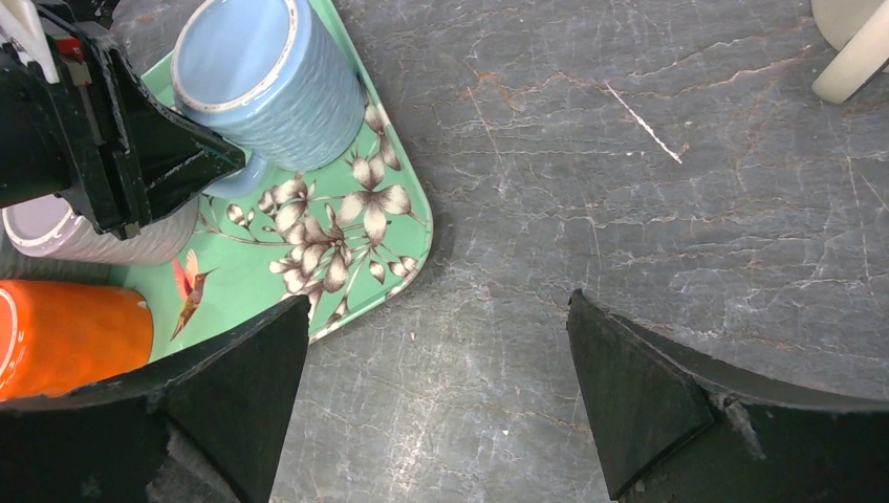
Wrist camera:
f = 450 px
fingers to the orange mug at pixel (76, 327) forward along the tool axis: 8cm
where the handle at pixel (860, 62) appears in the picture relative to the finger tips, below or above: above
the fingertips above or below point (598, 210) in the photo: below
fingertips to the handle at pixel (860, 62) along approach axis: 8cm
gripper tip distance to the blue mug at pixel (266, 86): 18cm
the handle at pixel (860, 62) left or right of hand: right
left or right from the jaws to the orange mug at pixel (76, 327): left
